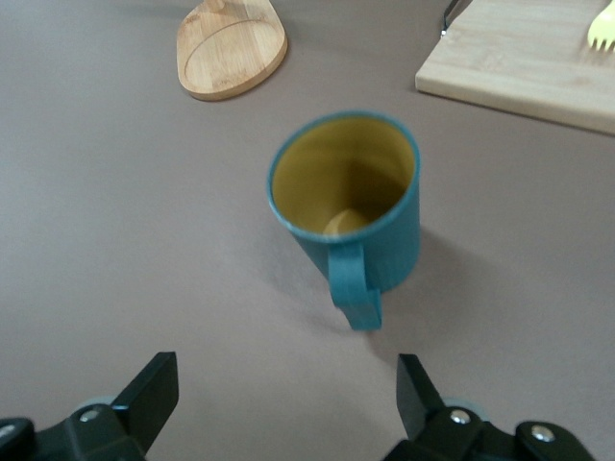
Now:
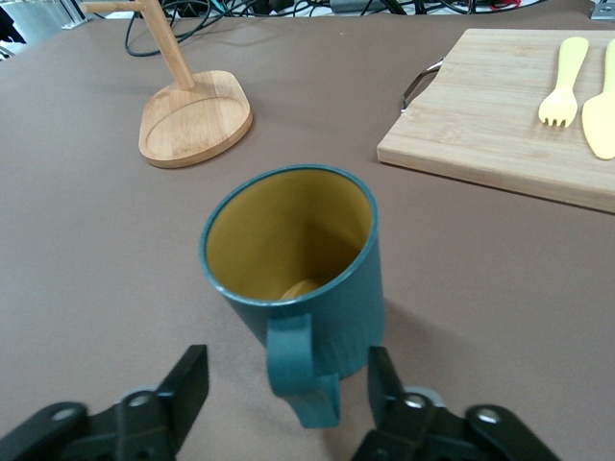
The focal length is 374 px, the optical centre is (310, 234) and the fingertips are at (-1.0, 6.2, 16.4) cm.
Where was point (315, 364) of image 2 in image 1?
[366, 283]
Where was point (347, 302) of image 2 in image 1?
[392, 236]
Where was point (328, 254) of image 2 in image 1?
[370, 187]
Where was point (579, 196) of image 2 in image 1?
out of view
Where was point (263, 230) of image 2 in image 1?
[315, 169]
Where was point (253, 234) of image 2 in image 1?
[306, 174]
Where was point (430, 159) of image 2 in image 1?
[468, 89]
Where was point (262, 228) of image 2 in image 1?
[314, 168]
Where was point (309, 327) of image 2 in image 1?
[362, 256]
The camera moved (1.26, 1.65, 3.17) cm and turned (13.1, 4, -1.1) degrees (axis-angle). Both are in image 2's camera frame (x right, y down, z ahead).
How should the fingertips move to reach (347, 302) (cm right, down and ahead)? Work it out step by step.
Match in image 1: (392, 236)
Lens distortion: small
With the camera's turn undone = (392, 236) rotated by (-13.1, -4, 1.1) degrees = (366, 324)
Shift in y = 324 − 302 = 22 px
Pixels from centre = 324 − 234 = 90 px
Depth = (focal length × move down − pixels from centre × move ahead) ÷ shift = (374 × 1.65 − 90 × 3.17) ÷ 22 = (617.1 − 285.3) ÷ 22 = 331.8 ÷ 22 = 15.1 cm
Right of the camera = (x − centre x) × depth ÷ focal length = (347 − 310) × 15.1 ÷ 374 = 1.5 cm
Down from the camera = (y − centre y) × depth ÷ focal length = (302 − 234) × 15.1 ÷ 374 = 2.7 cm
From the fingertips = (right, down, depth) − fingertips = (1.5, 2.7, 15.1) − (-1.0, 6.2, 16.4) = (2.5, -3.5, -1.3) cm
Between the fingers? no
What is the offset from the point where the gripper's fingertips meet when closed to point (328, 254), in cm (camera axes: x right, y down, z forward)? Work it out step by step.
Match in image 1: (370, 187)
Lens distortion: small
With the camera's turn undone = (370, 187) rotated by (-13.1, -4, 1.1) degrees = (343, 274)
Shift in y = 274 − 254 = 20 px
Pixels from centre = 274 − 234 = 40 px
Depth = (focal length × move down − pixels from centre × move ahead) ÷ shift = (374 × 1.65 − 40 × 3.17) ÷ 20 = (617.1 − 126.8) ÷ 20 = 490.3 ÷ 20 = 24.5 cm
Right of the camera = (x − centre x) × depth ÷ focal length = (328 − 310) × 24.5 ÷ 374 = 1.2 cm
Down from the camera = (y − centre y) × depth ÷ focal length = (254 − 234) × 24.5 ÷ 374 = 1.3 cm
From the fingertips = (right, down, depth) − fingertips = (1.2, 1.3, 24.5) − (-1.0, 6.2, 16.4) = (2.2, -4.9, 8.1) cm
Between the fingers? no
